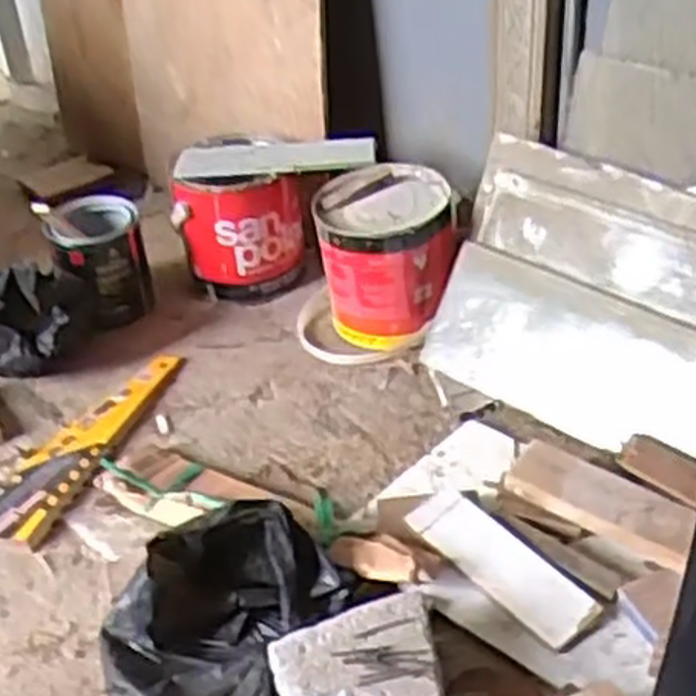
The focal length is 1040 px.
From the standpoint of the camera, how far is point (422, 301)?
3.700 feet

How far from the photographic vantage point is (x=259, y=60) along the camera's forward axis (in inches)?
51.05

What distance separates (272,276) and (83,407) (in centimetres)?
27.2

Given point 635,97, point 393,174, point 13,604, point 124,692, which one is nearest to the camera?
point 124,692

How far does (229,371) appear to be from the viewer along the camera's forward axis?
117.2cm

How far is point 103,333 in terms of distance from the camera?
4.027ft

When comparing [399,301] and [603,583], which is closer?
[603,583]

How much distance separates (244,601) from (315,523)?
0.362 ft

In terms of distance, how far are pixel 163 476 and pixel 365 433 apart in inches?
8.13

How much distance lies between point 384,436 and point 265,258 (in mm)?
289

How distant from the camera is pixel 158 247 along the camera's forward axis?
1377 mm

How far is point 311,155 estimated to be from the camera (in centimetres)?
119.4

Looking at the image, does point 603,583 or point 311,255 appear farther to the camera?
point 311,255

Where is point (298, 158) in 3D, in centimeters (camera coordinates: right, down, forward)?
(-5.6, -21.5, 119.6)

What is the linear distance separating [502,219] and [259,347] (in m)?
0.31

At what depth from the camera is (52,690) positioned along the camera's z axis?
84.3 centimetres

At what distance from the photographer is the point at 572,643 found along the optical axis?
0.83m

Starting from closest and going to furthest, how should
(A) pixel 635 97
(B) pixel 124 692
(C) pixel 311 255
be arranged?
1. (B) pixel 124 692
2. (A) pixel 635 97
3. (C) pixel 311 255

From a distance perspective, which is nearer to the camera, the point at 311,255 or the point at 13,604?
the point at 13,604

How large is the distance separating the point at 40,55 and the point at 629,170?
119.4 centimetres

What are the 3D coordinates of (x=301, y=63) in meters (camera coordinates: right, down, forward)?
(-0.055, -0.339, 1.258)

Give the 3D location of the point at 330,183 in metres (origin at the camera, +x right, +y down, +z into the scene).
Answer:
(-0.019, -0.184, 1.173)

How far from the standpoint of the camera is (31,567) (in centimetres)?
95.2
